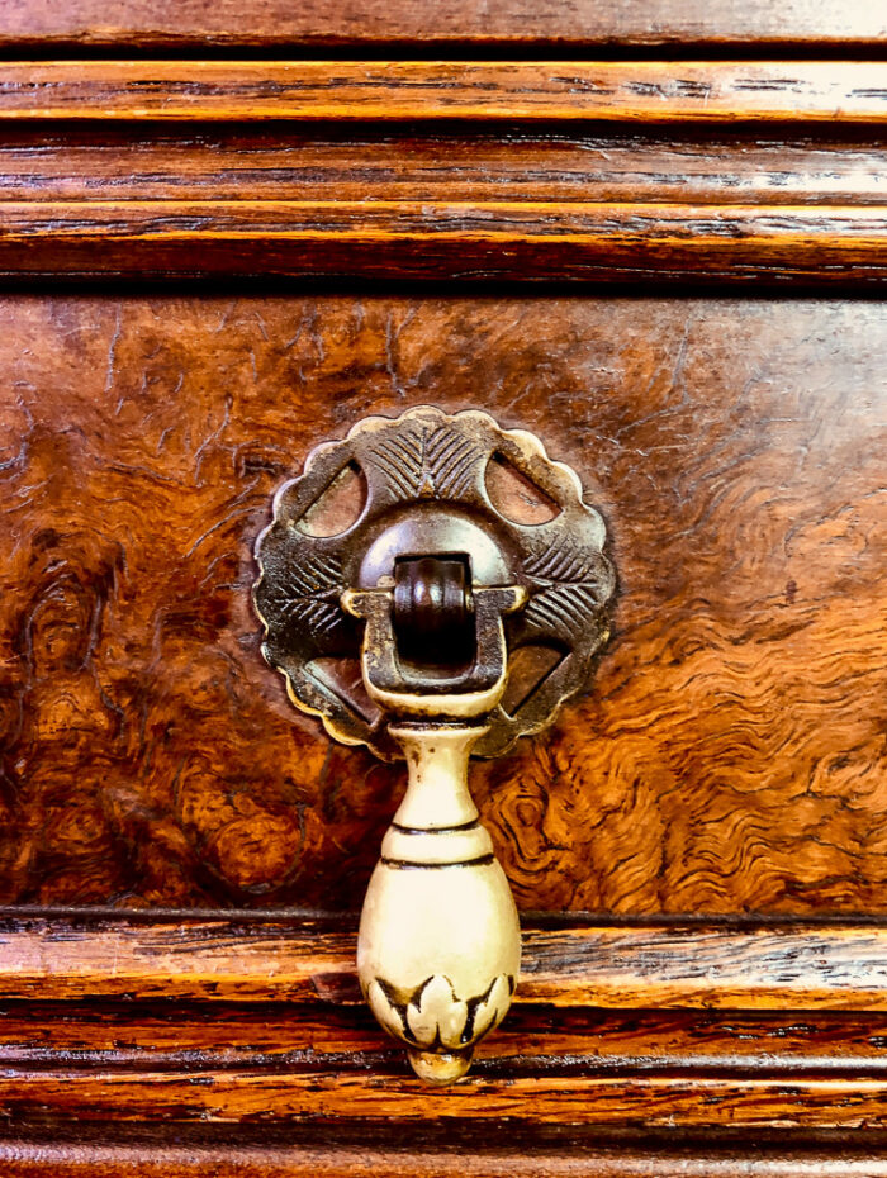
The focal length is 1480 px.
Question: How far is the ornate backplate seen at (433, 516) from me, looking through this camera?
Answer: Roughly 18 centimeters from the viewpoint.

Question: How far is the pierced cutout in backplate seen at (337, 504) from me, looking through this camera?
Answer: Roughly 18 centimeters from the viewpoint.

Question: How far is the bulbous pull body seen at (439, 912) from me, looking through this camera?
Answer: Roughly 16 centimeters from the viewpoint.

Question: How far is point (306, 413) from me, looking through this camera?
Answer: Roughly 18 centimeters from the viewpoint.

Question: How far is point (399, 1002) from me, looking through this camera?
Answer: Roughly 16 centimeters from the viewpoint.

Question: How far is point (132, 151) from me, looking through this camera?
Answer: Roughly 17 centimeters from the viewpoint.

